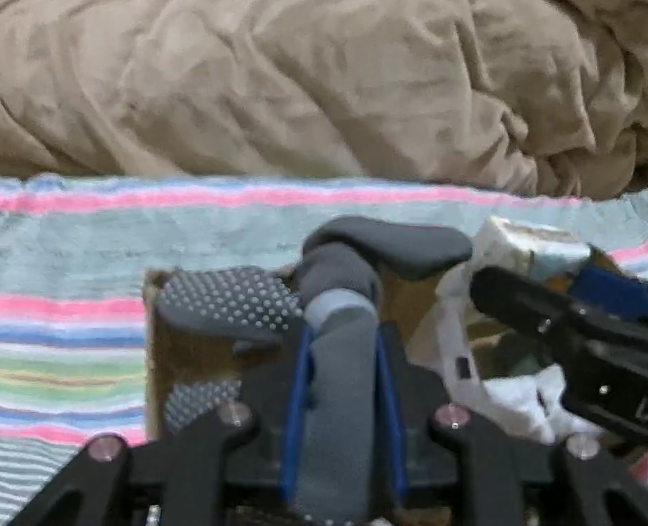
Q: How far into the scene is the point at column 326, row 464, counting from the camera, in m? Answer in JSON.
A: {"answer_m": 0.101}
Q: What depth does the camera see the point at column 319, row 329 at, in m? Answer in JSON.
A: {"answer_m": 0.126}
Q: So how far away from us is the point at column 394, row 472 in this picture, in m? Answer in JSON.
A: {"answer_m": 0.073}
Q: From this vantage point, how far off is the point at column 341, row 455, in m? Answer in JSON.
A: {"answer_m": 0.102}
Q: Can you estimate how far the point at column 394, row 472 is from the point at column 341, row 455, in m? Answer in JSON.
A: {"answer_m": 0.032}
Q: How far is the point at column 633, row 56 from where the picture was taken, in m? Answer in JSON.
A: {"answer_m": 0.342}
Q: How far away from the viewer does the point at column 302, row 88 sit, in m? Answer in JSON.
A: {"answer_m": 0.317}
